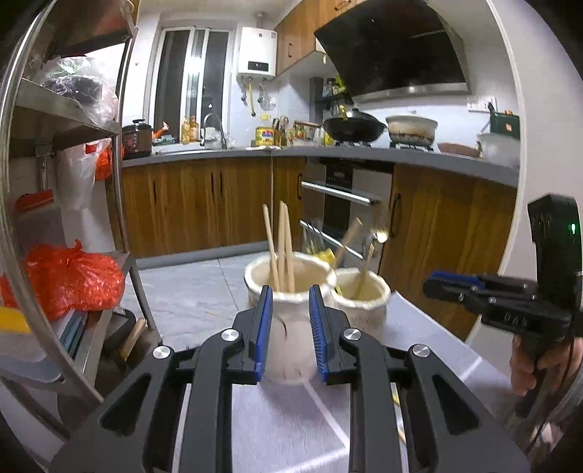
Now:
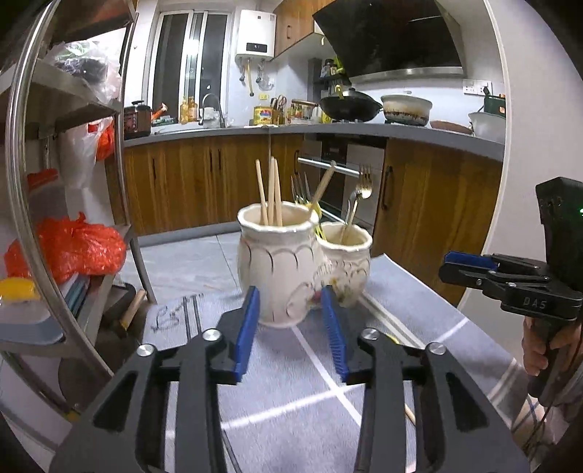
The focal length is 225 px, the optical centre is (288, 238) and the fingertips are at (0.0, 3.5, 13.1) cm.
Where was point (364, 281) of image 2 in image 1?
[380, 334]
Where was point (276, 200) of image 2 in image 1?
[287, 251]
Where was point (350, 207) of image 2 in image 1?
[366, 253]
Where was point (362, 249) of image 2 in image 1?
[380, 305]
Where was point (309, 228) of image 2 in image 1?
[326, 293]
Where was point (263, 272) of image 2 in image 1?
[276, 335]
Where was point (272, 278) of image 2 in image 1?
[285, 344]
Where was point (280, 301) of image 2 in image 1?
[293, 364]
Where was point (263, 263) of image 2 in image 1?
[276, 327]
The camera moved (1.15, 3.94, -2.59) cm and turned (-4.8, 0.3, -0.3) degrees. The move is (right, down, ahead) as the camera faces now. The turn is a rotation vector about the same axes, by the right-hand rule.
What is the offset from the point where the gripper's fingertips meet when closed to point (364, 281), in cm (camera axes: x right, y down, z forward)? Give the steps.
Match in image 1: (380, 334)
Lens distortion: too large to triangulate
Depth ≈ 26.9 cm
Right of the camera ≈ 9.5 cm
Down from the camera ≈ 5.5 cm
From the fingertips = (right, down, depth) - fingertips = (9.5, 5.5, 26.9) - (0.0, 3.5, 13.1) = (9.5, 2.0, 13.8) cm
Would the fingertips close on that exact spot? no
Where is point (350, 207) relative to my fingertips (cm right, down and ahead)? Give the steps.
Match in image 1: (366, 253)
Lens distortion: small
With the camera's turn undone = (366, 253) rotated by (4.8, -0.3, 0.3) degrees = (364, 235)
Disparity in y = 235 - 207 = 28 px
Pixels from centre = 235 - 238 = -3 px
Depth = (focal length · move down - pixels from centre · move ahead) / disparity = (225 · 3.94 - (-3) · (-2.59)) / 28 = (886.5 - 7.77) / 28 = 878.73 / 28 = 31.4 cm
Right of the camera ≈ 8.9 cm
Down from the camera ≈ -4.5 cm
From the fingertips = (right, down, depth) - fingertips = (8.9, -4.5, 31.4) - (0.0, 3.5, 13.1) = (8.9, -8.0, 18.3) cm
Would the fingertips close on that exact spot? no
